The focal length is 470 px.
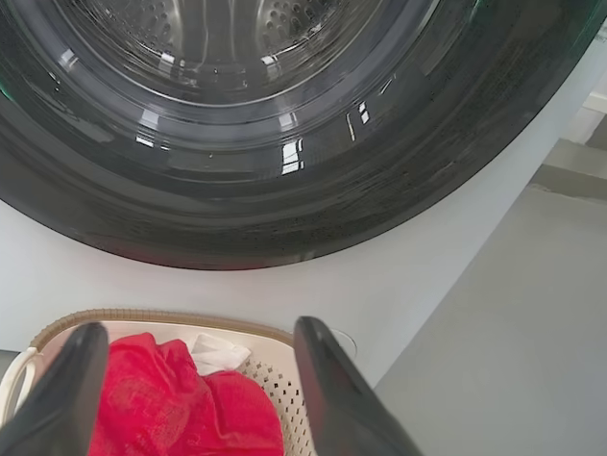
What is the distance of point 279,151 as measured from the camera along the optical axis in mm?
382

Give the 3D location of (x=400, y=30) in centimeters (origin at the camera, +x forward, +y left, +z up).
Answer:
(35.7, -6.5, 13.5)

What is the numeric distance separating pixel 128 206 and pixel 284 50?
0.550 feet

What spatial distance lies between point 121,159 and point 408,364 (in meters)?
0.548

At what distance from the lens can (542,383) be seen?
795 millimetres

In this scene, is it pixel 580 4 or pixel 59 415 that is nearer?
pixel 59 415

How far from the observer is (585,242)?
1.297 metres

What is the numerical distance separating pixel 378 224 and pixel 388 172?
0.046 m

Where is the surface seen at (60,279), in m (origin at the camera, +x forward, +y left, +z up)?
(0.430, 0.239, -0.049)

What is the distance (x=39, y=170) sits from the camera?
326 mm

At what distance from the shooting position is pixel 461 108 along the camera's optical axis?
0.358 meters

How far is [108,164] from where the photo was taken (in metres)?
0.340

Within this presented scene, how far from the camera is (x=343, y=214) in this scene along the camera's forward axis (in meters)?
0.393

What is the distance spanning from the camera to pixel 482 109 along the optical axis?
0.359 meters

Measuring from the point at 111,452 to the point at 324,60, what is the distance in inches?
13.95

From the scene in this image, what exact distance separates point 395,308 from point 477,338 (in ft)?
1.248

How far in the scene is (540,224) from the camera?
1296mm

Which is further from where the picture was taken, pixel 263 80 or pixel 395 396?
pixel 395 396

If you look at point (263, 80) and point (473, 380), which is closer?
point (263, 80)

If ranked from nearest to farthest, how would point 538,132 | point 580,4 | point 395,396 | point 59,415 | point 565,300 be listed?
point 59,415 → point 580,4 → point 538,132 → point 395,396 → point 565,300

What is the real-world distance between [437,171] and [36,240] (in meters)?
0.348

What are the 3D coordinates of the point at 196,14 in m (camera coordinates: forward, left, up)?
(0.352, 0.078, 0.155)

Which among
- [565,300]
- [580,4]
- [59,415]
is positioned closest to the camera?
[59,415]
